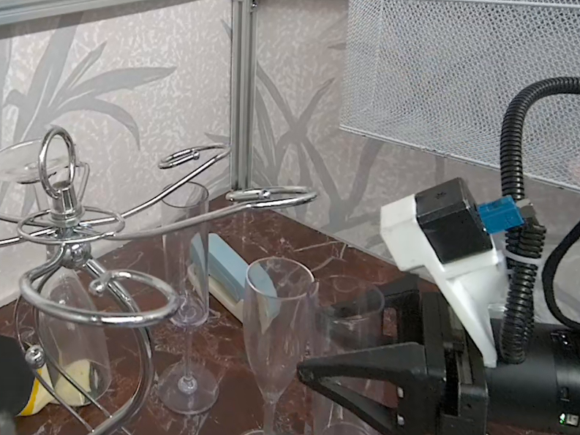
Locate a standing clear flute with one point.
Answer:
(343, 429)

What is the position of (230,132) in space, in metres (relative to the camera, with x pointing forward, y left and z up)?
(1.010, 0.127, 0.163)

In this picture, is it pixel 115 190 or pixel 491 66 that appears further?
pixel 115 190

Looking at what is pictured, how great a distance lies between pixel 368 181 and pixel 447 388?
1.970 ft

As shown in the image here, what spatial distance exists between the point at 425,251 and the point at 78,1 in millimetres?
545

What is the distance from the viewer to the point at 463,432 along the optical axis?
31.6cm

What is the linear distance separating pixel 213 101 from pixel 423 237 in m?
0.712

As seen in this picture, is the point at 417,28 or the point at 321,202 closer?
the point at 417,28

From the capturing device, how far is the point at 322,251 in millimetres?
846

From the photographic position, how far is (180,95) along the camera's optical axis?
0.862 meters

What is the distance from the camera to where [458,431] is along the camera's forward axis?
316 millimetres

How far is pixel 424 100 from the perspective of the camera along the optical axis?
2.344ft

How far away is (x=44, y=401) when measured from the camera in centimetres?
51.8

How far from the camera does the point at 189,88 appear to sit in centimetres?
87.8

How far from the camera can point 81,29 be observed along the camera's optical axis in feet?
2.148

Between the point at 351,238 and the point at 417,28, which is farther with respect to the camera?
the point at 351,238

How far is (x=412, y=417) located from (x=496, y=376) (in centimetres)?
5.0

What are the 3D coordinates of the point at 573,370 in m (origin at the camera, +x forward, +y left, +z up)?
(0.326, -0.140, -0.074)
